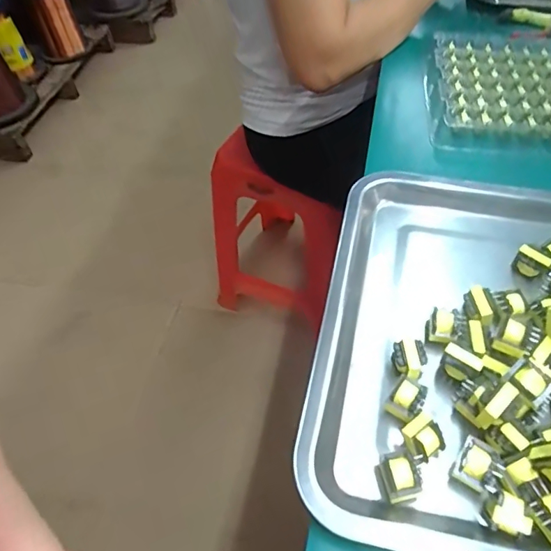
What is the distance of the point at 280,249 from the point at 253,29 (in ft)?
2.90

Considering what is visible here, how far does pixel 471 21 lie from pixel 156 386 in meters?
1.31

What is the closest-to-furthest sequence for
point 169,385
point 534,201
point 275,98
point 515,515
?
1. point 515,515
2. point 534,201
3. point 275,98
4. point 169,385

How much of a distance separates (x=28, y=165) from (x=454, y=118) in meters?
2.27

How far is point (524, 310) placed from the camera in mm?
331

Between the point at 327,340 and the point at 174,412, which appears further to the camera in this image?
the point at 174,412

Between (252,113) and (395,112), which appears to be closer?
(395,112)

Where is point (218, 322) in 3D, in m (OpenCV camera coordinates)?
(-0.167, 0.138, 1.426)

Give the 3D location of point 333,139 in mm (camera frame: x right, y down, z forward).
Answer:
(105, -248, 834)

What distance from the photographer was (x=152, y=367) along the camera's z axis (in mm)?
1515

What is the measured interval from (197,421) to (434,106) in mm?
1272

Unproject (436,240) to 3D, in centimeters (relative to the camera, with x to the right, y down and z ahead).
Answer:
(14.1, -3.1, 40.0)

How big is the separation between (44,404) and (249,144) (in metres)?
1.13

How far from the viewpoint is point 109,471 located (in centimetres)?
150.4

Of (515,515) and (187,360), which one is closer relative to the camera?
(515,515)

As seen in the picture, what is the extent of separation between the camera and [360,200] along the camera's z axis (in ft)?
1.32

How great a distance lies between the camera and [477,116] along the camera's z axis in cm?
47.0

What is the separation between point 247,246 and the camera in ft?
5.21

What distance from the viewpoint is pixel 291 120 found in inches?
30.73

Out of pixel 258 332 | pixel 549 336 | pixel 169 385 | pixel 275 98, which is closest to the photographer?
pixel 549 336

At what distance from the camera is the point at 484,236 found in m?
0.39

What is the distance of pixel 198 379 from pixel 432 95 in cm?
120.3

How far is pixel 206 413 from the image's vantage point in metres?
1.51
